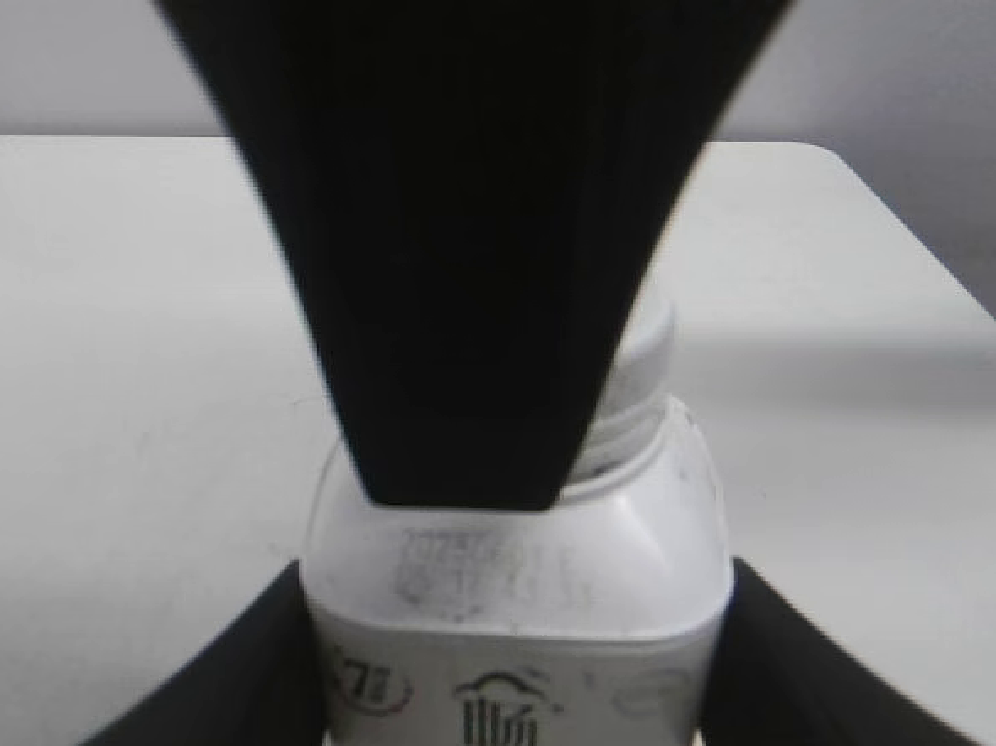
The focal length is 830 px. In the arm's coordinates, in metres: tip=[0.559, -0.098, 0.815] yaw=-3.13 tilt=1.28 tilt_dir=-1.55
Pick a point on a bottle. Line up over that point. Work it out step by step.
Bottle: at (514, 627)
Going straight down, the gripper lands at: (515, 622)
Gap right in the image ≈ 0.000 m
Gap up in the image ≈ -0.015 m
Image right, in the arm's axes = (cos(yaw), sin(yaw)) = (cos(-3.13), sin(-3.13)) = (-1.000, -0.012)
Image up, in the arm's axes = (-sin(yaw), cos(yaw)) = (0.012, -1.000)
Move = gap right * image right + gap up * image up = 0.000 * (-1.000, -0.012) + (-0.015) * (0.012, -1.000) = (0.000, 0.015) m
Goal = tip + move = (0.559, -0.098) + (0.000, 0.015) = (0.559, -0.083) m
Distance to move = sqrt(0.000^2 + 0.015^2) = 0.015 m
Lined up already (within 0.02 m)? 0.015 < 0.02, so yes
